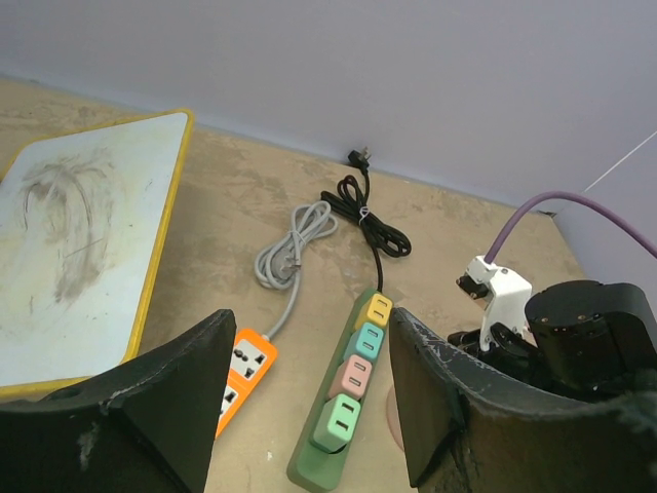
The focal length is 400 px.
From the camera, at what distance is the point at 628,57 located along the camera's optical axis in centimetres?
66.5

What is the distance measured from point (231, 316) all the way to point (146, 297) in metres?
0.179

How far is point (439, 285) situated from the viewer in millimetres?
640

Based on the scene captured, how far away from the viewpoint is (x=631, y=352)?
25.0 centimetres

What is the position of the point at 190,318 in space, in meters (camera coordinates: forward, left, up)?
(0.442, 0.159, -0.077)

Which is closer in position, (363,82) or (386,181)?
(363,82)

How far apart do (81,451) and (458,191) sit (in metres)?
0.875

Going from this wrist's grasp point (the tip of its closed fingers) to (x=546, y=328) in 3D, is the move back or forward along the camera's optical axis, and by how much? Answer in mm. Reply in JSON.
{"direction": "forward", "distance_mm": 114}

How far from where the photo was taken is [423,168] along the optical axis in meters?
0.808

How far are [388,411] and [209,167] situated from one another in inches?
16.43

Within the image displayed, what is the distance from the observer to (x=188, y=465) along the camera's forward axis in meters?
0.098

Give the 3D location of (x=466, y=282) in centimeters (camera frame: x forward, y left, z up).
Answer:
(36.1, -12.0, -3.0)

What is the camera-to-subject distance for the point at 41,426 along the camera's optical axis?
4.7 cm

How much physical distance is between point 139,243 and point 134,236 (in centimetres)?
1.0

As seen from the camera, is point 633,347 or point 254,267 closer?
point 633,347

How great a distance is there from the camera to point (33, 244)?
348mm

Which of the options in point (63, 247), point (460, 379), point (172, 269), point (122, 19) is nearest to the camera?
point (460, 379)

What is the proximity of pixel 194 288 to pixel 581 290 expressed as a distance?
387 millimetres

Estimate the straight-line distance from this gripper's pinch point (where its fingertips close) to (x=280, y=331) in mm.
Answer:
343

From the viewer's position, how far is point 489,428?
2.32 inches

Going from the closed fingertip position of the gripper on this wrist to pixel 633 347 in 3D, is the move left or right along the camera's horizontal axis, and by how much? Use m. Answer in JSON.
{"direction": "right", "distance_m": 0.197}

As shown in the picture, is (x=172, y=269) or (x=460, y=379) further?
(x=172, y=269)

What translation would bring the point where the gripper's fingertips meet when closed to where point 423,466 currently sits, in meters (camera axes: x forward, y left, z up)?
(-0.052, -0.030, -0.028)

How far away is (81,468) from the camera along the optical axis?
56 millimetres

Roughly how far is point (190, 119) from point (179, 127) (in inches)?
0.67

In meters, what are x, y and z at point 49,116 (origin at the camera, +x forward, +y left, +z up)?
(0.530, 0.382, 0.179)

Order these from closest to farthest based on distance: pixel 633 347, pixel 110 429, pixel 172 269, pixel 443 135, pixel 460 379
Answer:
pixel 110 429 → pixel 460 379 → pixel 633 347 → pixel 172 269 → pixel 443 135
